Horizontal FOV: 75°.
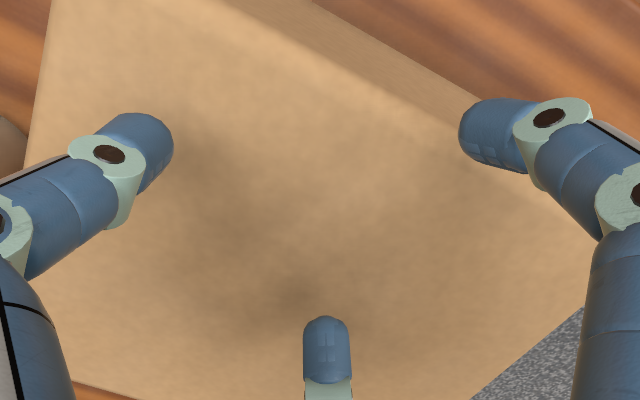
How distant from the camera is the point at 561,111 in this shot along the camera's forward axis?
0.09 metres

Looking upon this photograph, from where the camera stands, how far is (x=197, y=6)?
13.0 cm

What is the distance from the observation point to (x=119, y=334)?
0.680ft

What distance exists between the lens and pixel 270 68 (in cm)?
13.8

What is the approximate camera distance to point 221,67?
138 millimetres

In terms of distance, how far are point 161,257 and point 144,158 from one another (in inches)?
3.61

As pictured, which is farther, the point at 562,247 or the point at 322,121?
the point at 562,247

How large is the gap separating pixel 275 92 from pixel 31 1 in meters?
0.20

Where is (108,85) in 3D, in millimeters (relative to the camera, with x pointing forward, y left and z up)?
(141, 71, 39)

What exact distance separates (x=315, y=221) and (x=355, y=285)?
3.9 cm

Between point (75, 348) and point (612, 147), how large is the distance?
9.42 inches

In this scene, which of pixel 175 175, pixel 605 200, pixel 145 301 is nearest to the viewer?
pixel 605 200

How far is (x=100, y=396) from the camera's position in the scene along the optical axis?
0.46m

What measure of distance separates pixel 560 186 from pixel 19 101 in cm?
31.8

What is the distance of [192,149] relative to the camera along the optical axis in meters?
0.15

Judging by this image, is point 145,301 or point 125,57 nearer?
point 125,57

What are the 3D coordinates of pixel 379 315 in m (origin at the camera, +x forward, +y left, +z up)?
(0.199, -0.028, -0.055)

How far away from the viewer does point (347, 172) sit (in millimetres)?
158

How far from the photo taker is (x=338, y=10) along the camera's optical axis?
251mm

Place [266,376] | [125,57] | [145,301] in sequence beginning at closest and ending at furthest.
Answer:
[125,57] < [145,301] < [266,376]

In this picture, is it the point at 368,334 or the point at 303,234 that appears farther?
the point at 368,334

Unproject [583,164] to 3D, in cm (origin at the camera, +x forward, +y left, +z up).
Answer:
(8.0, -5.0, 0.7)
